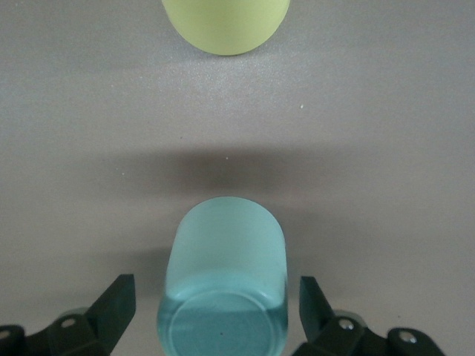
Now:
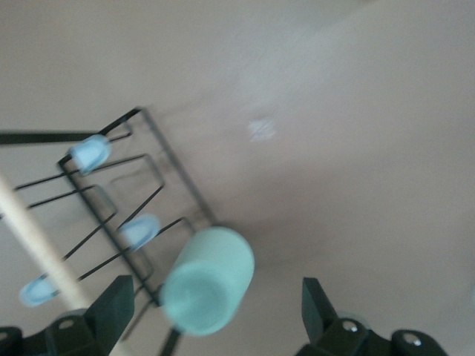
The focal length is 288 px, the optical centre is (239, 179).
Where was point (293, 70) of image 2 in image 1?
[23, 124]
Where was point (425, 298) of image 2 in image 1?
out of view
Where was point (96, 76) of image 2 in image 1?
out of view
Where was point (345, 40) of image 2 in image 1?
[120, 110]
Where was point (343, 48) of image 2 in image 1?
[113, 122]
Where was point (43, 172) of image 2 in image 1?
out of view
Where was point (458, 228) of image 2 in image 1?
out of view
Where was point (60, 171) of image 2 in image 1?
out of view
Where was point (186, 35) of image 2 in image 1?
out of view
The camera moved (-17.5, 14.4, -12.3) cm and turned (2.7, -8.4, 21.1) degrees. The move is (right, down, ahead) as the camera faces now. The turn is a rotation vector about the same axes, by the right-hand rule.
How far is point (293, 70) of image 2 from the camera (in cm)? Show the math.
Match in image 1: (23, 124)
Lens distortion: small
With the camera's turn undone = (23, 124) rotated by (-2.7, 8.4, -21.1) degrees = (80, 208)
Disparity in x = 80 - 293 = -213 px
Pixels from centre = 80 - 239 = -159 px
Depth = (focal length * move right - pixels from centre * move ahead) / disparity = (288 * (-17.5) - (-159) * (-12.3)) / (-213) = (-5040 - 1955.7) / (-213) = -6995.7 / (-213) = 32.8 cm
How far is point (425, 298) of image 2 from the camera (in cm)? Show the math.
Match in image 1: out of view, so can't triangulate
Depth by eye ~ 35.6 cm
